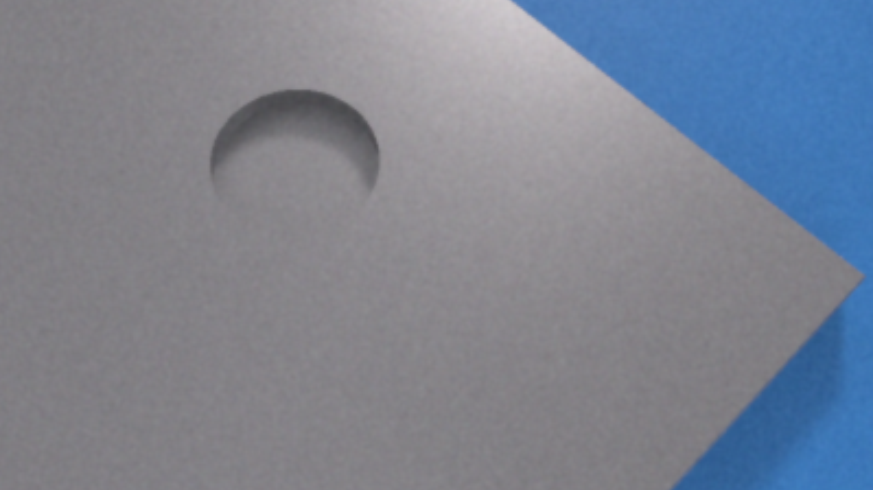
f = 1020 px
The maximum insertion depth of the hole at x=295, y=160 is 5 millimeters.
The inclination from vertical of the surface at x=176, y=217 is 90°.
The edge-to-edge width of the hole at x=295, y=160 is 35 millimeters.
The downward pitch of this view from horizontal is 64°.
